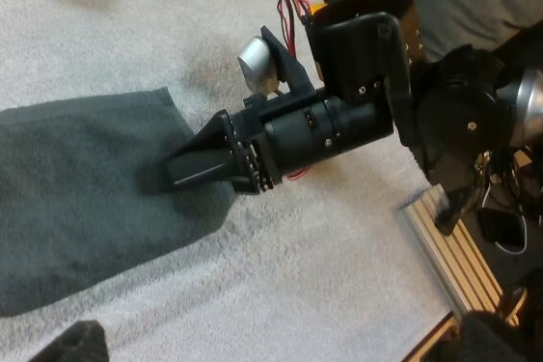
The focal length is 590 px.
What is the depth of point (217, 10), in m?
0.61
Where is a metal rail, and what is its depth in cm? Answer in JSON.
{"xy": [457, 258], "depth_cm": 66.5}
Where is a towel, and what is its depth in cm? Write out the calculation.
Pixel: (52, 191)
Edge pixels: (15, 109), (91, 286)
Span in pixels = sqrt((91 - 15)^2 + (286 - 109)^2) = 193 px
Physical span: about 14.4 cm
Depth = focal length * physical span / span in pixels = 590 * 14.4 / 193 = 44.0 cm
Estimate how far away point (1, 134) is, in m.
0.43
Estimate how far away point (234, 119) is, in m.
0.42
